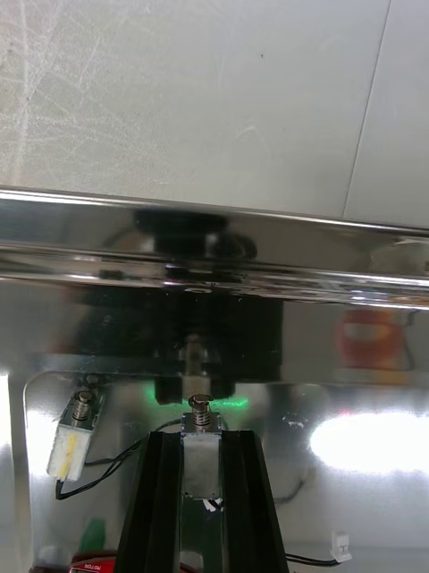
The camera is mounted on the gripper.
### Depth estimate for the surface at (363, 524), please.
14.3cm.

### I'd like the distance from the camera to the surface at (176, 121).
9.8cm.

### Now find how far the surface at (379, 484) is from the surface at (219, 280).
10.8cm.

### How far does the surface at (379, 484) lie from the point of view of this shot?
13.8cm.

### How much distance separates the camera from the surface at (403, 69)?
9.7cm.

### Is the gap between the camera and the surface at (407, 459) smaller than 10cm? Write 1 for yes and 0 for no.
0

